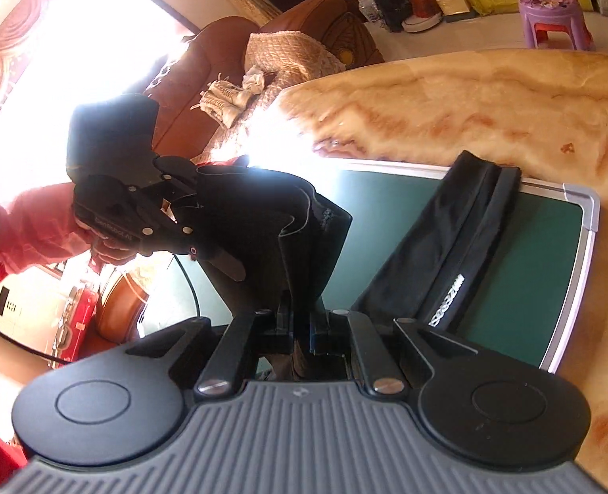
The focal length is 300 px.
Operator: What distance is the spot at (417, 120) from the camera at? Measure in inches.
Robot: Roughly 14.6 in.
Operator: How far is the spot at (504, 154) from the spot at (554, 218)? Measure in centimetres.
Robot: 10.1 cm or so.
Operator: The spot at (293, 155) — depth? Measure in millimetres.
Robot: Looks like 554 mm.
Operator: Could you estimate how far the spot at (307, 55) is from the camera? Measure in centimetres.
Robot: The depth is 115.1 cm.
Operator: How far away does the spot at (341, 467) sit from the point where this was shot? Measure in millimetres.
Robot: I'd say 39 mm.
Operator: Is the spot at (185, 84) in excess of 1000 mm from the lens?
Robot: Yes.
